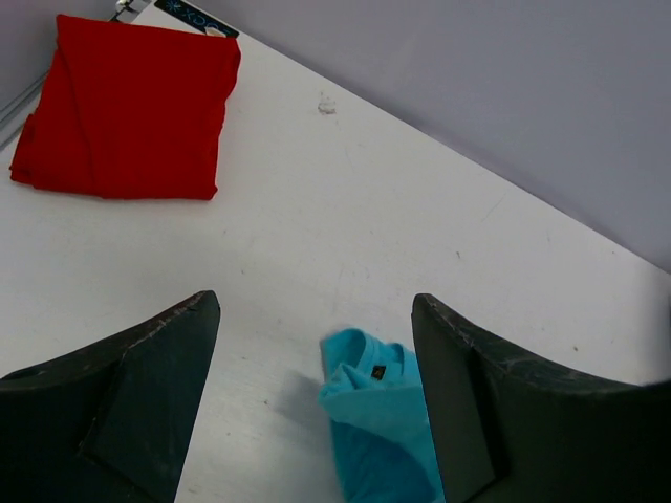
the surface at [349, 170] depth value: 54.0 cm
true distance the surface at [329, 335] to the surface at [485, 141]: 37.0 cm
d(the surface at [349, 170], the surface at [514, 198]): 27.2 cm
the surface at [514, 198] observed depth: 62.7 cm
